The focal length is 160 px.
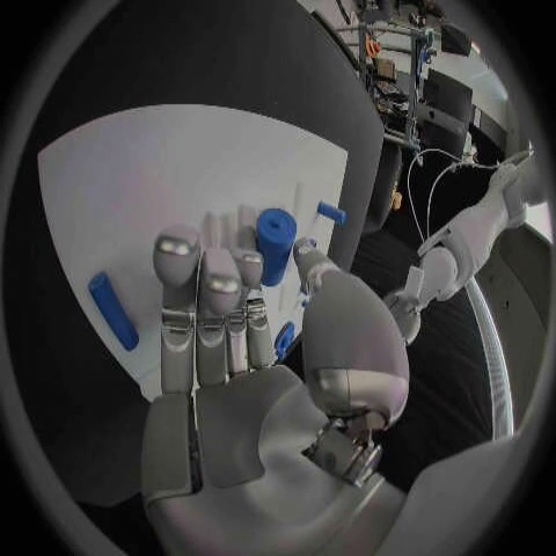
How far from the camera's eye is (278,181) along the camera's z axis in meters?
0.15

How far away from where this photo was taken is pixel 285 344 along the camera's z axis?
332mm

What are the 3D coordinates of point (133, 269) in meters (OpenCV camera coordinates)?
(-0.097, -0.004, 0.082)

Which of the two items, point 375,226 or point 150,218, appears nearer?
point 150,218

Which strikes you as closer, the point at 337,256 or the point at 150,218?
the point at 150,218

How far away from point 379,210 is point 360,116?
112.6 centimetres

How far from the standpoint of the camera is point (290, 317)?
327mm

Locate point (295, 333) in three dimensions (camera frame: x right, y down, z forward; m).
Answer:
(0.063, 0.121, 0.410)

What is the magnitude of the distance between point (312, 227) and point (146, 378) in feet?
0.88

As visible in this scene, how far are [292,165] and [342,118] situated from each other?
5.71 inches

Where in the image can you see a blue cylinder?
(275,243)

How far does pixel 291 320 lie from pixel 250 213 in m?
0.24

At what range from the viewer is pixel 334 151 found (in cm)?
20.0

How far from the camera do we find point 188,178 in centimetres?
8.9

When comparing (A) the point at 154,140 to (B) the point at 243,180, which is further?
(B) the point at 243,180

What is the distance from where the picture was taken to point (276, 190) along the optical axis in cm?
15.2

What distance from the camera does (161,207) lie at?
0.08m

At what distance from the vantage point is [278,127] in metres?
0.12

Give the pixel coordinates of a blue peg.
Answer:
[111,311]
